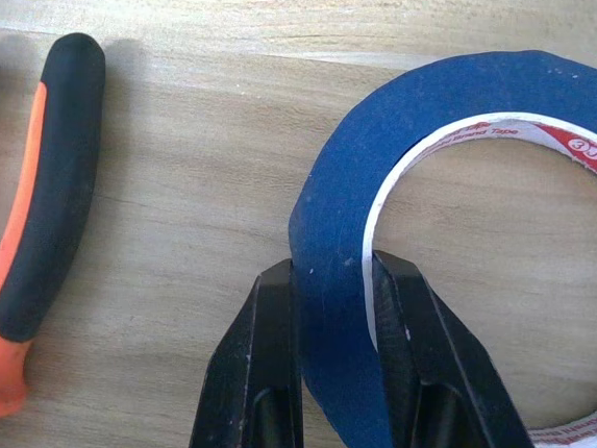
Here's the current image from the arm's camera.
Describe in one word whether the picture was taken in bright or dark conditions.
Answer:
Bright
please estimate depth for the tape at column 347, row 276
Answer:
9.6 centimeters.
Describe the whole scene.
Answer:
A roll of blue tape lies on a light wood-grain surface, with two black gripper fingers reaching in from the bottom on either side of its band. On the left is part of a curved black and orange handle.
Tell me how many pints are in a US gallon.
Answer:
There are eight pints in a US gallon.
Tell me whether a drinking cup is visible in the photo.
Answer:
No, there is no drinking cup in view.
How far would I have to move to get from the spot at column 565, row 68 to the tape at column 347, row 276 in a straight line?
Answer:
roughly 7.7 centimeters
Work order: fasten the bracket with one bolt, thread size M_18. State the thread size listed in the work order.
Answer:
M_18
